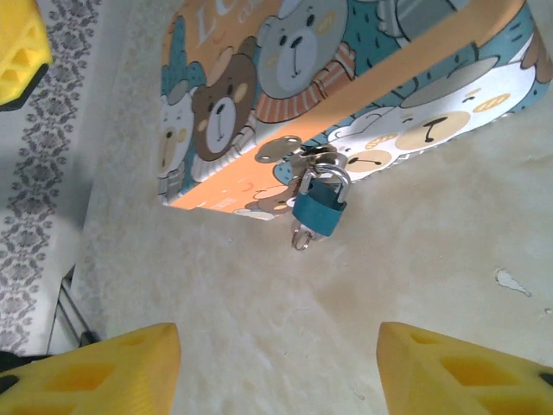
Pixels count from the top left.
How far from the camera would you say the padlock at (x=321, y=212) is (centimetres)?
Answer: 16.4 cm.
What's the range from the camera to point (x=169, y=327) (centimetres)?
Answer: 8.7 cm.
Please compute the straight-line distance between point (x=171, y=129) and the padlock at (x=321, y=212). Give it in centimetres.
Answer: 9.6 cm.
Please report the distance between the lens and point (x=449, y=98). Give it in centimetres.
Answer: 11.7 cm.
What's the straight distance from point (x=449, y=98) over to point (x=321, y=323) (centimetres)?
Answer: 12.5 cm.
